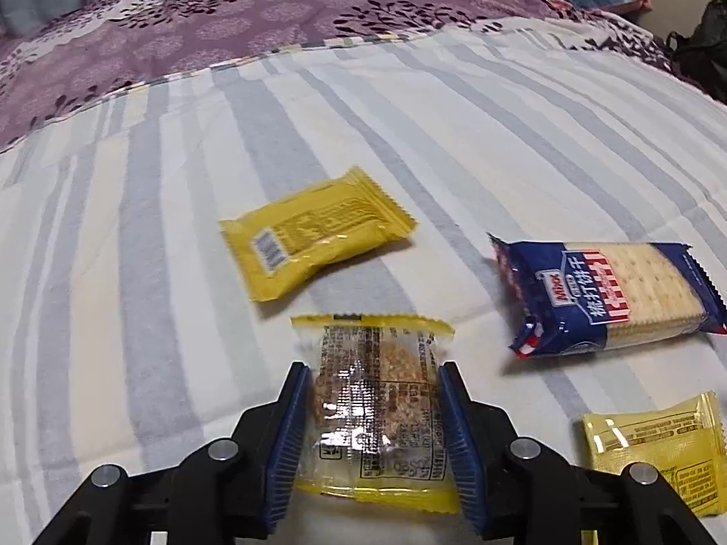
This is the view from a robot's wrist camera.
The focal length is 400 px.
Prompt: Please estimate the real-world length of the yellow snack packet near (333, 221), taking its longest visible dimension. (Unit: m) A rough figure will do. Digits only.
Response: 0.07

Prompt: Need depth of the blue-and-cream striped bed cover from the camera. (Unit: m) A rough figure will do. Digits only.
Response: 0.15

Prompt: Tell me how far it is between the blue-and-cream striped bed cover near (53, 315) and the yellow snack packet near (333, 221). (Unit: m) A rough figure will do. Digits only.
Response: 0.15

